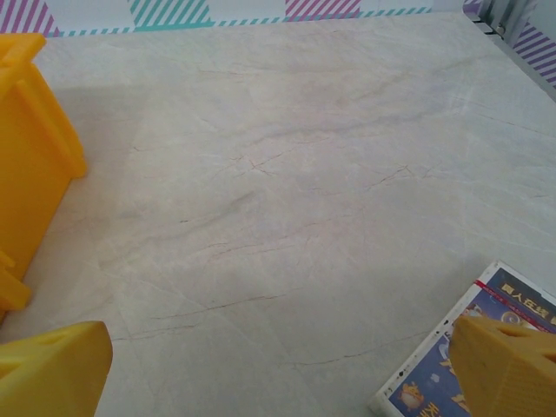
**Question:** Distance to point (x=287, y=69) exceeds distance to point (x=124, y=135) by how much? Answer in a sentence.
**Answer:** Depth difference is 2.0 inches.

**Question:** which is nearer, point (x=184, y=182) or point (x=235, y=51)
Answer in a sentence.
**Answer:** The nearer one is point (x=184, y=182).

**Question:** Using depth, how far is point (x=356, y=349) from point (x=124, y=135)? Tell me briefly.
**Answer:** Roughly 8.4 inches in a straight line.

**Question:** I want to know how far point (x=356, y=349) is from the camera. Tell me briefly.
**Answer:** 5.9 inches.

